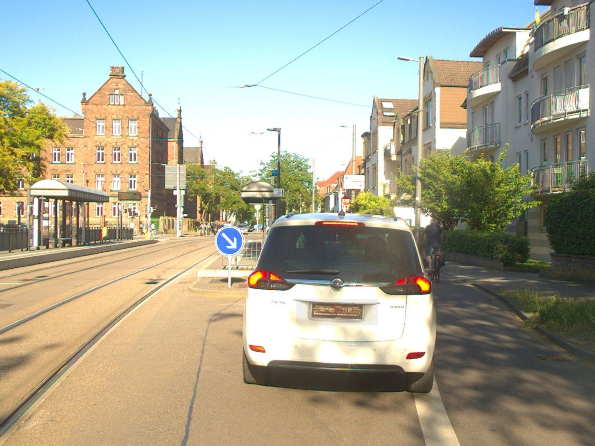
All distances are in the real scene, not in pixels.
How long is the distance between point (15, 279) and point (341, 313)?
15.5 meters

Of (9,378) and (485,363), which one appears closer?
(9,378)

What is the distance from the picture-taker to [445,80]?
50192 millimetres

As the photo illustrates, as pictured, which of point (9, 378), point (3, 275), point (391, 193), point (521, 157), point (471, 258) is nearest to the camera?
point (9, 378)

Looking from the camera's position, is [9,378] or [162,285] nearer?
[9,378]

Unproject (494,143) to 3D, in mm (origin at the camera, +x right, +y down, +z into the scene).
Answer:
(10505, -4064, 35873)

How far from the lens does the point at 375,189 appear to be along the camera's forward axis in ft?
226

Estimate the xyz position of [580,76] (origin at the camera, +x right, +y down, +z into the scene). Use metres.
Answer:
(11.23, -5.54, 26.59)

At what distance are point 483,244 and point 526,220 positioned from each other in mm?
8068

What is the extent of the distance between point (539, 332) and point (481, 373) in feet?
12.3

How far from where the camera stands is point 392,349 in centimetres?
573

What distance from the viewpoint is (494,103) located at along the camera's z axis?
119 ft

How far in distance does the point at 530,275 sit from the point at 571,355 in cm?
1170

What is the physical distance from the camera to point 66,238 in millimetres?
34756

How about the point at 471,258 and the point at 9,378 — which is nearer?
the point at 9,378

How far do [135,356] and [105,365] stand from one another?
577mm

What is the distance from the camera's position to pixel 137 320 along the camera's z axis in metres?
10.9

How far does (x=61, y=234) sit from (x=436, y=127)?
2755 cm

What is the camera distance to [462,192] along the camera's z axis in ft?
98.4

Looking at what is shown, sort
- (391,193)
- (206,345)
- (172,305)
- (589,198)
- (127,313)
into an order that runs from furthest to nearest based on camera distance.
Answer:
(391,193) → (589,198) → (172,305) → (127,313) → (206,345)

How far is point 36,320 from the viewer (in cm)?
1085

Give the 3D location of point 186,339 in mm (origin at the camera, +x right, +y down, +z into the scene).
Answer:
(-1478, 1480, 8993)

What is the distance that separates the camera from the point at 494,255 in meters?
24.0
